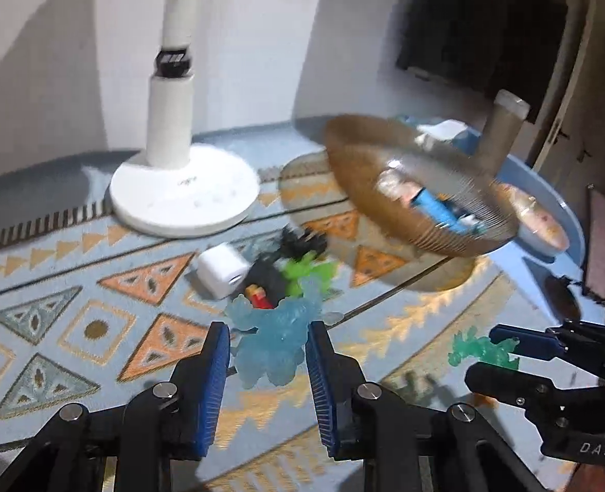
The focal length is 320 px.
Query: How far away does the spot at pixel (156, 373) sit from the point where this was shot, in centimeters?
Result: It's about 17.3 centimeters away.
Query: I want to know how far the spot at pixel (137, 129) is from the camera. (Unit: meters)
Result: About 0.329 meters.
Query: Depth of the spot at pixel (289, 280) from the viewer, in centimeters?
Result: The depth is 23.2 centimeters.
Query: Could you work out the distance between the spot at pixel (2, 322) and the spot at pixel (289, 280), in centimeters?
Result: About 22.9 centimeters apart.
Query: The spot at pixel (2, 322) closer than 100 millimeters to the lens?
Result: No.
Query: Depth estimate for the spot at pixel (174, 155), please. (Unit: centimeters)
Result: 30.2 centimeters.
